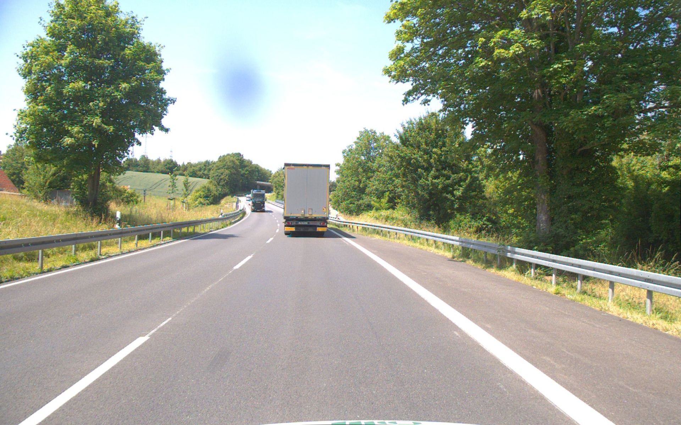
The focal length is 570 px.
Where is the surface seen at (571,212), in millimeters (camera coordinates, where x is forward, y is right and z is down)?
(16936, 6671, 90)

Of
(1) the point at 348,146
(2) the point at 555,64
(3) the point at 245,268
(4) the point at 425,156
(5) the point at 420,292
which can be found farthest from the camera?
(1) the point at 348,146

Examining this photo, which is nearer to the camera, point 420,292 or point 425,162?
point 420,292

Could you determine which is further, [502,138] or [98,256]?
[502,138]

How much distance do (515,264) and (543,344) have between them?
10822mm

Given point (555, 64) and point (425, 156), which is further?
point (425, 156)

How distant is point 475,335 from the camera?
22.5ft

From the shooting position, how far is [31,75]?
27.3 meters

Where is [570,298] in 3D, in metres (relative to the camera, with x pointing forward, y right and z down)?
(11.29, 4.41, 1.68)

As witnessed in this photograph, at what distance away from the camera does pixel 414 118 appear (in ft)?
133

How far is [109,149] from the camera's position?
29.1 meters

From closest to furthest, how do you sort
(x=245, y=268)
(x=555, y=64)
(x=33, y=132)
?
1. (x=245, y=268)
2. (x=555, y=64)
3. (x=33, y=132)

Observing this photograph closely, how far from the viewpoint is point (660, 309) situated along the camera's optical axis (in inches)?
394

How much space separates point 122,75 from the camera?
3013cm

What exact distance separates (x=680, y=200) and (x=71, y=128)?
2488 cm

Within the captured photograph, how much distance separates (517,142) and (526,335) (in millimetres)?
10906

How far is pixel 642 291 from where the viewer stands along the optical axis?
12998mm

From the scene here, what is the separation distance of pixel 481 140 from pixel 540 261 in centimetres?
422

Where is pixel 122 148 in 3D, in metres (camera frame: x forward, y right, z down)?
(30.89, -12.04, -3.11)

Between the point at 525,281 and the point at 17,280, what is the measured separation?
36.1 ft

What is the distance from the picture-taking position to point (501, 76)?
1696 cm

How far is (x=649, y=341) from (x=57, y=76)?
2558 cm

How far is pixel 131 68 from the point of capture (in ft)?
91.4
